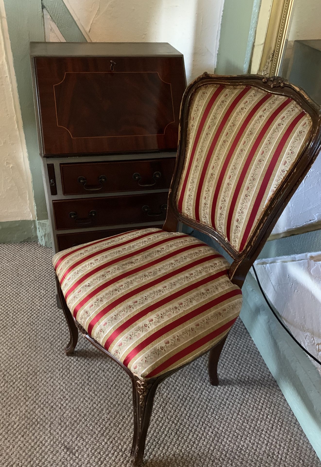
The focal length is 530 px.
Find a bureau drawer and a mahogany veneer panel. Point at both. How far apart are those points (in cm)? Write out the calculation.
Bureau drawer: pixel (109, 210), depth ≈ 202.3 cm
Mahogany veneer panel: pixel (109, 103), depth ≈ 188.7 cm
Difference across the image ≈ 37.4 cm
Depth difference = 202.3 − 188.7 = 13.6 cm
Distance = √(difference across the image² + depth difference²) = √(37.4² + 13.6²) = 39.8 cm
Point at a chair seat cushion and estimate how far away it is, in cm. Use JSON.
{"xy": [149, 297], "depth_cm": 158.7}
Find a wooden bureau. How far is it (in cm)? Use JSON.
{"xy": [106, 135], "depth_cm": 187.5}
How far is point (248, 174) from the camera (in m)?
1.600
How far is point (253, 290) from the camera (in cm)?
210.4
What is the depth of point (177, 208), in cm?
185.8
